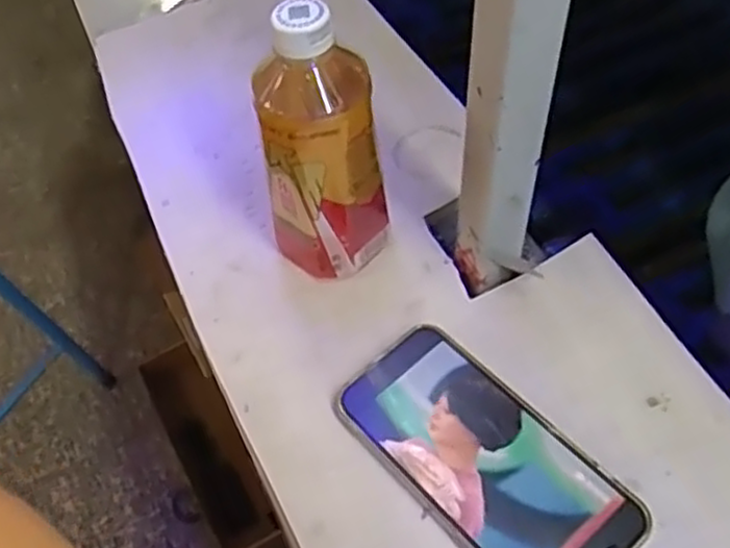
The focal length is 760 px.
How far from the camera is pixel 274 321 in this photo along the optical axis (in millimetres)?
480

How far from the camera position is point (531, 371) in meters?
0.46

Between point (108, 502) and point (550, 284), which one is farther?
point (108, 502)

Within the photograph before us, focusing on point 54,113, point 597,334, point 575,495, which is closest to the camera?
point 575,495

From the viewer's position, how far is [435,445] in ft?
1.39

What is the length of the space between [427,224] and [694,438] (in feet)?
0.67

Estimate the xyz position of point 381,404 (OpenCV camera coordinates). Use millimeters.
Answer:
(9, 74, 437)

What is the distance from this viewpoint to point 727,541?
0.40 metres

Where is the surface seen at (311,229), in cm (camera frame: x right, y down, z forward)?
(-3.3, -2.7, 45.6)

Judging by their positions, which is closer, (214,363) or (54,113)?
(214,363)

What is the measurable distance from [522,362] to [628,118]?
0.32m

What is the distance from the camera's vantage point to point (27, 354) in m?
1.32

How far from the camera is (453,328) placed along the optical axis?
472 mm

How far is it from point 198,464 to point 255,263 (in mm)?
762

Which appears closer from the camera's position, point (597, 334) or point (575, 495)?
point (575, 495)

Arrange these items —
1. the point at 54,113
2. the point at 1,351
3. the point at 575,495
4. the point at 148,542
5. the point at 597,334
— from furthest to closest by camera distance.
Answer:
the point at 54,113
the point at 1,351
the point at 148,542
the point at 597,334
the point at 575,495

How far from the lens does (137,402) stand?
1.27 metres

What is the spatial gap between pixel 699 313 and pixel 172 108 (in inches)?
16.47

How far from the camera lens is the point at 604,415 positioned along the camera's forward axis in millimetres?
445

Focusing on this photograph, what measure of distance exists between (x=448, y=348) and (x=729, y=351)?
0.685 ft

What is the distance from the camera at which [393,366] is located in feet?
1.48

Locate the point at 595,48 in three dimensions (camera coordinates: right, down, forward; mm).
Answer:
(215, -212, 717)

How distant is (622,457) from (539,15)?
24.3cm
